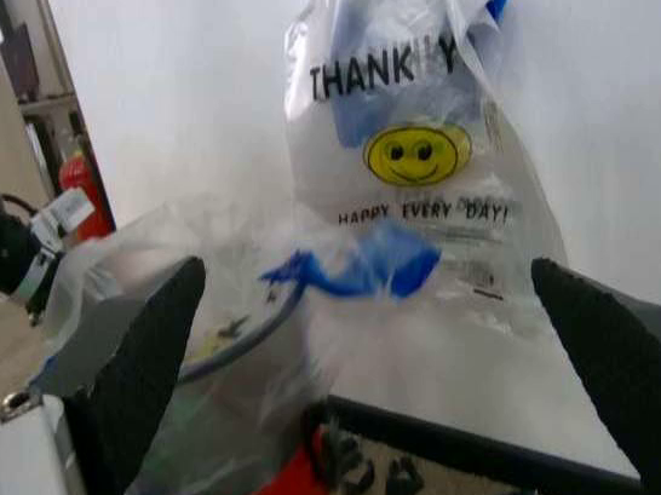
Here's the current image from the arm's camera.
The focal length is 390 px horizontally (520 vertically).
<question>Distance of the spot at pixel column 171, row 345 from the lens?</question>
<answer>About 9.6 centimeters.</answer>
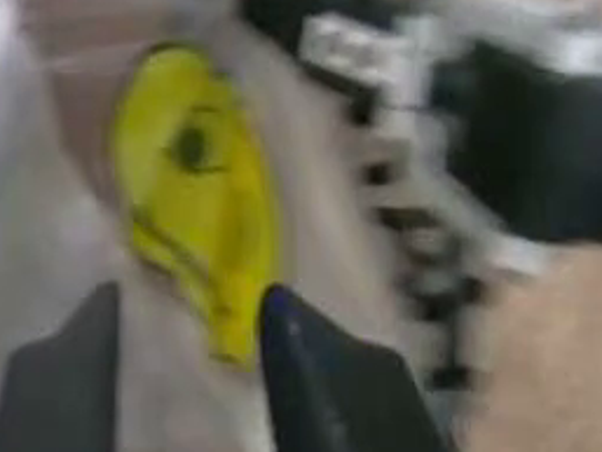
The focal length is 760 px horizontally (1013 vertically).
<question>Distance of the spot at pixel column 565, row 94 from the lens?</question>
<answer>About 16.9 centimeters.</answer>
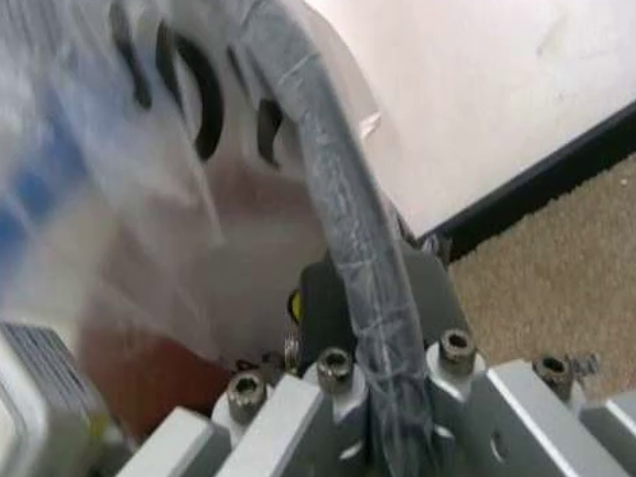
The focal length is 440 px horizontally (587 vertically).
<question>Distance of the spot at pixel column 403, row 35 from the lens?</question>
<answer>About 39.6 centimeters.</answer>
